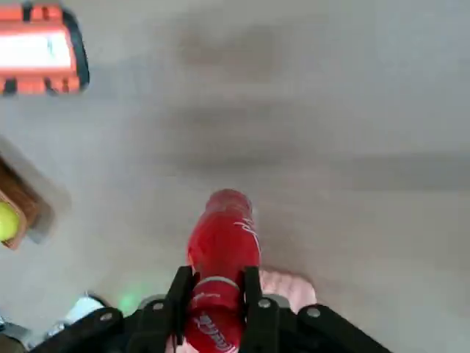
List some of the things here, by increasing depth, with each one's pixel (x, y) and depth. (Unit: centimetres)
1. orange plastic case: [26, 18], 22.6 cm
2. pink cloth: [299, 292], 48.8 cm
3. yellow tennis ball: [9, 220], 71.7 cm
4. brown wooden box: [13, 191], 73.8 cm

